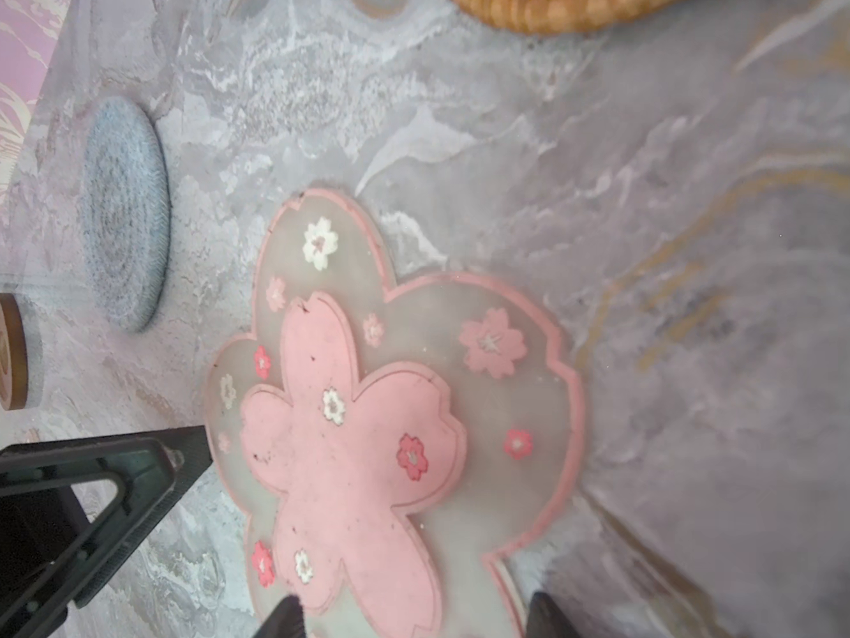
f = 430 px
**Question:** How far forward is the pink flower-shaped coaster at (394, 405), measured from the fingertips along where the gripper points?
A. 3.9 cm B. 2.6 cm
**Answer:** A

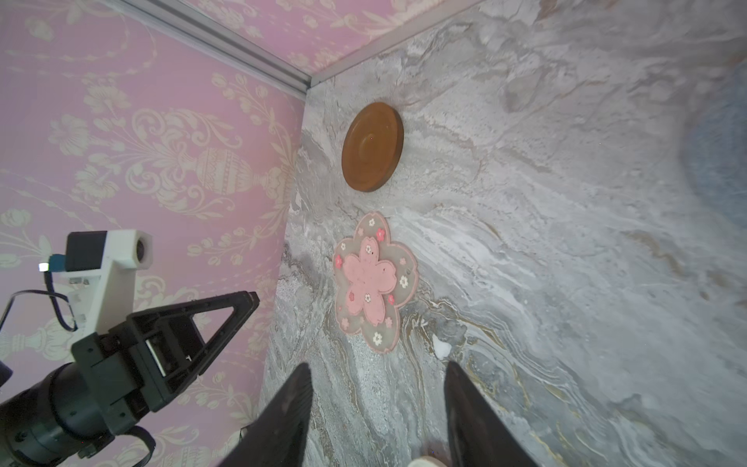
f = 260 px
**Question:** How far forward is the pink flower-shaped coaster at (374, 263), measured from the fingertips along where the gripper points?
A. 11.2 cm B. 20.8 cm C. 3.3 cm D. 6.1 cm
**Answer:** B

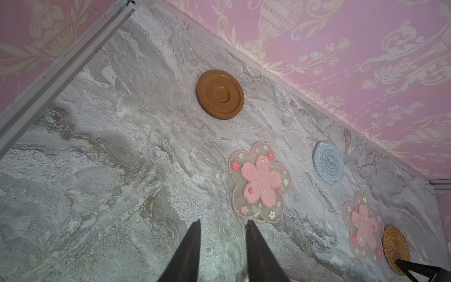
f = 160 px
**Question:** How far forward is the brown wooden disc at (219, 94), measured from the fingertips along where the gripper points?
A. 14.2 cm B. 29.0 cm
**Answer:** B

